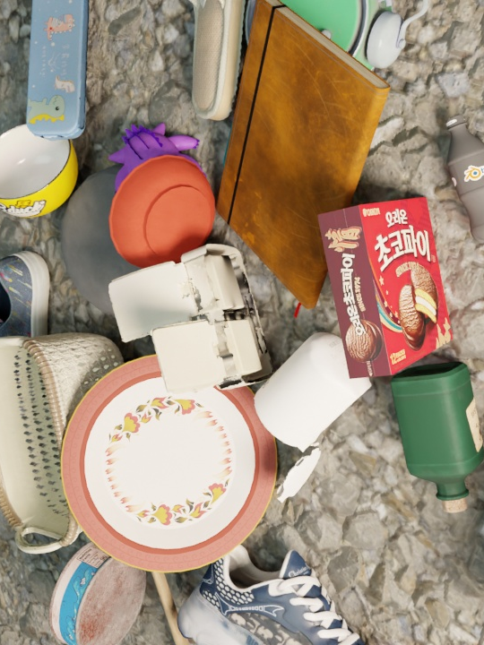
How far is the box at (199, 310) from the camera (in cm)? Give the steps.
Endpoints: (192, 249), (231, 387)
Actual size ≈ 14.1 cm
Size in pixels = √((231 − 192)² + (387 − 249)²) = 143 px
Focal length ≈ 820 px
Depth = focal length × actual size ÷ size in pixels = 820 × 14.1 ÷ 143 = 80.9 cm
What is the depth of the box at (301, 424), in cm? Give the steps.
Endpoints: (362, 377), (279, 501)
Actual size ≈ 14.8 cm
Size in pixels = √((362 − 279)² + (501 − 377)²) = 149 px
Depth = focal length × actual size ÷ size in pixels = 820 × 14.8 ÷ 149 = 81.4 cm
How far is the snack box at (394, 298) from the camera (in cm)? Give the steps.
Endpoints: (363, 203), (396, 374)
Actual size ≈ 14.8 cm
Size in pixels = √((396 − 363)² + (374 − 203)²) = 174 px
Depth = focal length × actual size ÷ size in pixels = 820 × 14.8 ÷ 174 = 69.7 cm
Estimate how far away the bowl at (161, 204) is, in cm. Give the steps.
Endpoints: (162, 155), (161, 263)
Actual size ≈ 11.0 cm
Size in pixels = √((162 − 161)² + (263 − 155)²) = 108 px
Depth = focal length × actual size ÷ size in pixels = 820 × 11.0 ÷ 108 = 83.5 cm
